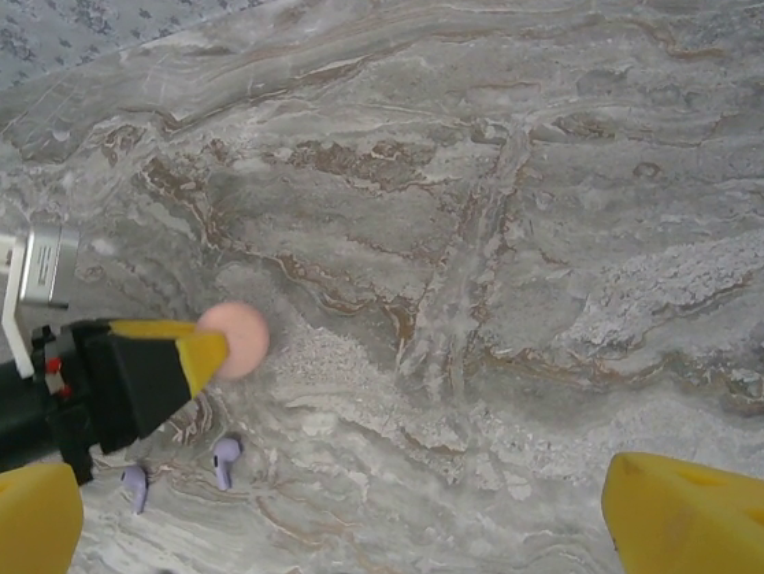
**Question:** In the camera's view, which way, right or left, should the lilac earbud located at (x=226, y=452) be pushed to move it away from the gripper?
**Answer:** left

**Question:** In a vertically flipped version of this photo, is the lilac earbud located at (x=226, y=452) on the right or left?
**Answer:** left

